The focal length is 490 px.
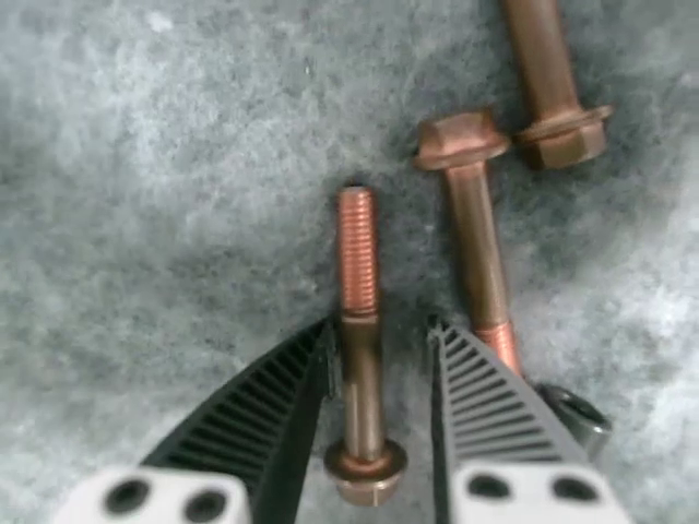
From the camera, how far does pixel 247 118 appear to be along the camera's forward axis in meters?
0.123

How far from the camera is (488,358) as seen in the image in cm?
10.7

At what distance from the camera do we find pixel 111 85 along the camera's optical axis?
0.121m

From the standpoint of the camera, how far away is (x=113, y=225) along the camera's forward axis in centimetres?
12.9

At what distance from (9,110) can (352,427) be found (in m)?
0.118

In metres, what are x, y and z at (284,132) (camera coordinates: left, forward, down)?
(0.016, 0.124, -0.033)

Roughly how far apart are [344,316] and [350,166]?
0.038 m

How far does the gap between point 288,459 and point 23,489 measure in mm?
103

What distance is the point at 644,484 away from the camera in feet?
0.484

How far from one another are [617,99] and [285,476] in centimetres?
11.7

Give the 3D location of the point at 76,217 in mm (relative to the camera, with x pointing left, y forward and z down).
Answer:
(71, 129, -12)

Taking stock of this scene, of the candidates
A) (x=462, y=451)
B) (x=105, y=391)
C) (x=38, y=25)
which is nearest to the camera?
(x=462, y=451)

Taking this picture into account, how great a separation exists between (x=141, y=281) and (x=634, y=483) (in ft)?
0.506

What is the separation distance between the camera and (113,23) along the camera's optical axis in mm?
118

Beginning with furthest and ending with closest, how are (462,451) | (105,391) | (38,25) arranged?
(105,391) > (38,25) > (462,451)

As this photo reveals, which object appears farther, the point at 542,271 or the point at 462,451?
the point at 542,271

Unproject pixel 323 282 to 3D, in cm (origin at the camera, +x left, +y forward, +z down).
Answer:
(0.7, 13.3, 0.5)

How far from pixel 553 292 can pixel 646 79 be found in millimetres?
58

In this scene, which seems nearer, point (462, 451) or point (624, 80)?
point (462, 451)

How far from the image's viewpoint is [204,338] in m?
0.136

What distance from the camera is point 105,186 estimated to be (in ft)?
0.416

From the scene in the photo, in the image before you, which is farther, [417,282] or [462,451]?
[417,282]

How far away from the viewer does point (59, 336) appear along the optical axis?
0.136 m
